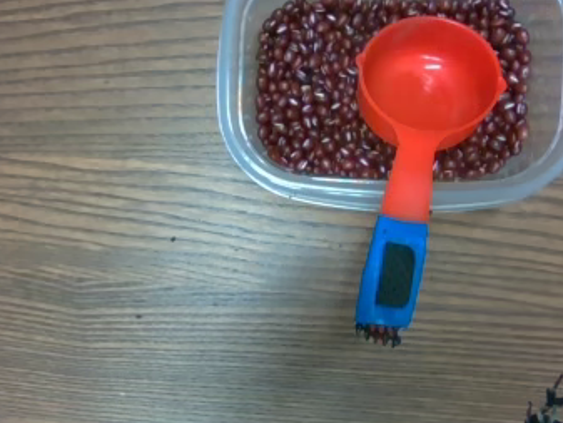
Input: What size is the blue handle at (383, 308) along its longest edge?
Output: 4.4 cm
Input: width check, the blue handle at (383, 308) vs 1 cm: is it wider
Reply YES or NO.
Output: YES
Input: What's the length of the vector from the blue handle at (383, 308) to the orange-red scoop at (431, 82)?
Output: 12.4 cm
